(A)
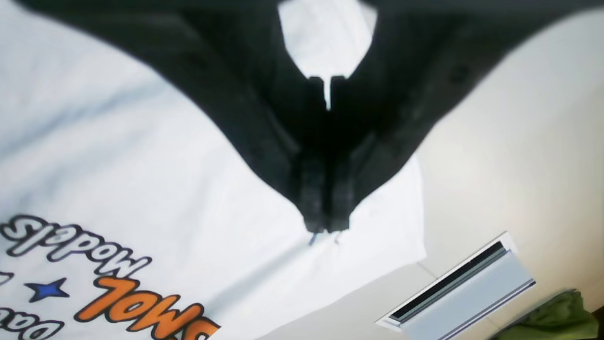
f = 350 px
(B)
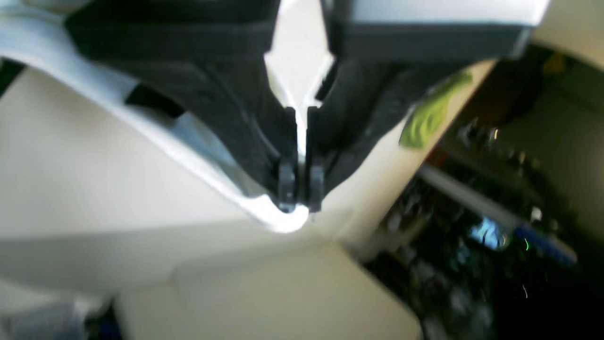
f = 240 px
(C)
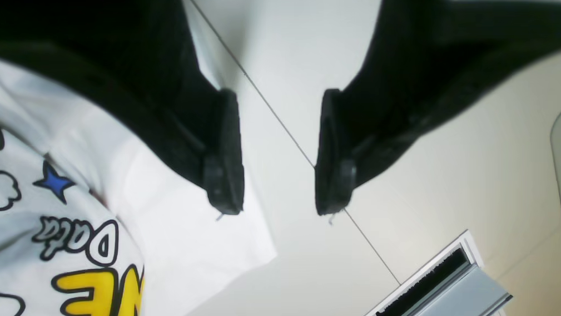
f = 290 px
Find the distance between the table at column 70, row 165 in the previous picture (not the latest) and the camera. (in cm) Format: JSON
{"estimate_cm": 30.3}
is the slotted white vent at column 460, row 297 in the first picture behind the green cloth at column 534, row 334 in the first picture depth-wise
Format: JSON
{"estimate": false}
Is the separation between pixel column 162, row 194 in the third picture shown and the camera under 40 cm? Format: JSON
{"estimate": true}
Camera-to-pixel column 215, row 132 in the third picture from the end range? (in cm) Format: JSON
{"estimate_cm": 23.8}
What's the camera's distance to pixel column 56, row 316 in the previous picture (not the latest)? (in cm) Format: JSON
{"estimate_cm": 39.0}
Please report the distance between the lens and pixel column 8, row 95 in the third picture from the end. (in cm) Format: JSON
{"estimate_cm": 18.5}
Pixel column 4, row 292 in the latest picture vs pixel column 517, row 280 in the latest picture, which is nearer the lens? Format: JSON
{"estimate": "pixel column 4, row 292 in the latest picture"}
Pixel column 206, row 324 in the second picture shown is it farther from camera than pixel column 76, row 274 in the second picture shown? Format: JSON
{"estimate": true}
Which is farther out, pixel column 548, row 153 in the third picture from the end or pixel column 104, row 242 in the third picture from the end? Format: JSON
{"estimate": "pixel column 548, row 153 in the third picture from the end"}
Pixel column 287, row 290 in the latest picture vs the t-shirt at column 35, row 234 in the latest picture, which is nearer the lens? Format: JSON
{"estimate": "t-shirt at column 35, row 234 in the latest picture"}
